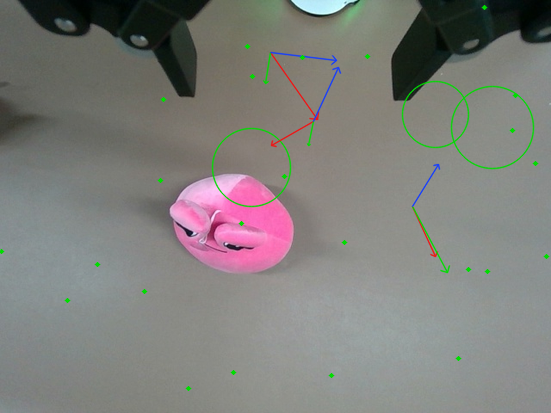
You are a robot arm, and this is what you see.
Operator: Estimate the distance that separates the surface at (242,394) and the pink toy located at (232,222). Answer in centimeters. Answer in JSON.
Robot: {"answer_cm": 30.0}
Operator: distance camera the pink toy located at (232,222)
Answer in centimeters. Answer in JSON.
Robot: {"answer_cm": 43.2}
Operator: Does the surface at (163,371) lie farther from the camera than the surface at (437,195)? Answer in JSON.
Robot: {"answer": false}
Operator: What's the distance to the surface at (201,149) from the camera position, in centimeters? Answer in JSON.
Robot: {"answer_cm": 60.7}
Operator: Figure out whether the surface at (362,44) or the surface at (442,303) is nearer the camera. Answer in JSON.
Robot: {"answer": "surface at (442,303)"}
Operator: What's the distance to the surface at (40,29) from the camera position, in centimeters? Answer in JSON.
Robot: {"answer_cm": 63.2}
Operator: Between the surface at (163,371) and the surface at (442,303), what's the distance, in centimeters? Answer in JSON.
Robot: {"answer_cm": 48.6}
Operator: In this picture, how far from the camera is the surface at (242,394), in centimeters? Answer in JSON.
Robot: {"answer_cm": 53.4}
